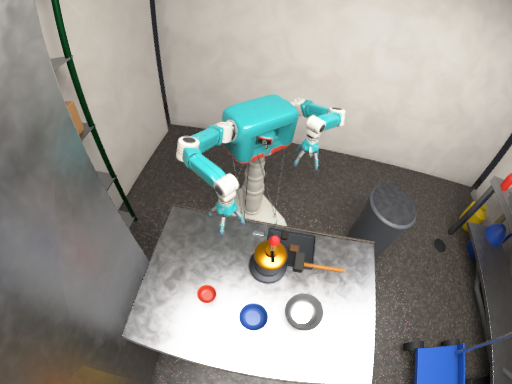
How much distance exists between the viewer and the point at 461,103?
6.946 feet

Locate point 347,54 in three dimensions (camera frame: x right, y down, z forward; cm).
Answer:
(88.9, -133.6, 213.6)

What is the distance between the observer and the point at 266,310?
110.3 cm

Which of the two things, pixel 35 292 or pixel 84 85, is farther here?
pixel 84 85

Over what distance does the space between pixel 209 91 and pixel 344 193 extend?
1.90 metres

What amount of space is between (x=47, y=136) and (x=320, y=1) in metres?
2.31

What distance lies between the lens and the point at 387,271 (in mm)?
2088

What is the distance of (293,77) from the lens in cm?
245.9

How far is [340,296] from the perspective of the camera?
115.9 centimetres

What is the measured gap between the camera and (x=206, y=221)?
54.83 inches

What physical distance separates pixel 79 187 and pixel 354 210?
95.97 inches

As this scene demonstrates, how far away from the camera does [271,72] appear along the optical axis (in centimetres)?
246.2

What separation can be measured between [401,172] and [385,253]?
4.266 feet

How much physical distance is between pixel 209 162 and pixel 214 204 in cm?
153.4

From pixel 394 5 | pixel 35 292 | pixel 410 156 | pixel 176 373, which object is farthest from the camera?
pixel 410 156

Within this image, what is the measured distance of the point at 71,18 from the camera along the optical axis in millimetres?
1100

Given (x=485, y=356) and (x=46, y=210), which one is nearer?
(x=46, y=210)

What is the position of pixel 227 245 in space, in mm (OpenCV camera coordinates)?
(-148, 278, 1309)

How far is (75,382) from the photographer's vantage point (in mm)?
606

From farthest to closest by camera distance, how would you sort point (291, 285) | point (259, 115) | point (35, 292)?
1. point (259, 115)
2. point (291, 285)
3. point (35, 292)

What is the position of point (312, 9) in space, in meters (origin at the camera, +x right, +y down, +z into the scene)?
(0.511, -1.651, 1.872)

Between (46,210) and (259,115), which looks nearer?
(46,210)

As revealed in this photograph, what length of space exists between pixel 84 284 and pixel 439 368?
7.916 feet
